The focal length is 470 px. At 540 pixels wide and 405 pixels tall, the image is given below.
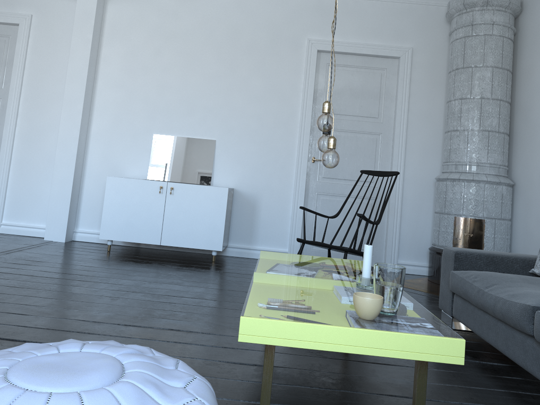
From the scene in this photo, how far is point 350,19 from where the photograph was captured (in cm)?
506

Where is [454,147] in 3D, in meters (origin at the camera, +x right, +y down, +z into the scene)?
(1.82, -0.54, 4.59)

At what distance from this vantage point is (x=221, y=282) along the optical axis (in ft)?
12.3

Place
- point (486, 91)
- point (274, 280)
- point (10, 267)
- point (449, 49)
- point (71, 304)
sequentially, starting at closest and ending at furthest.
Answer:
point (71, 304), point (10, 267), point (486, 91), point (449, 49), point (274, 280)

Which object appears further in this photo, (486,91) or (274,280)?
(274,280)

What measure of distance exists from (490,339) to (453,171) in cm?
246

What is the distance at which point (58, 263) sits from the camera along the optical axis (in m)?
3.87

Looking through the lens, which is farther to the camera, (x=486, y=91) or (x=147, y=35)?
(x=147, y=35)

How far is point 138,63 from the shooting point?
5.12 m

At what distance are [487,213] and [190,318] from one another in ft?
9.99

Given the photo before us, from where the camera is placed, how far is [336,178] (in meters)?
5.16

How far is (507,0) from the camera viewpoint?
4.35 m

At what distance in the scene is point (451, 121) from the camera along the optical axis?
4647mm

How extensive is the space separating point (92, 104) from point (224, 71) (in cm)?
153

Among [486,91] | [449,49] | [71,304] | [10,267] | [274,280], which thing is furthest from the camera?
[274,280]

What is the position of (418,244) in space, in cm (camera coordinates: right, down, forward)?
(159, 44, 511)

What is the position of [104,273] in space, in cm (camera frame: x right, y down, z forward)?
(-126, 53, 365)

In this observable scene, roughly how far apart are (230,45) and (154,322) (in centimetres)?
351

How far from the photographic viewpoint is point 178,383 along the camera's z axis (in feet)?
3.15

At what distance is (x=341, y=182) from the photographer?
17.0ft

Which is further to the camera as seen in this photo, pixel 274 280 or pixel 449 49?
pixel 274 280

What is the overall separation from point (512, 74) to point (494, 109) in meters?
0.60

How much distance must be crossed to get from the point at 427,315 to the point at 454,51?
5.27 m
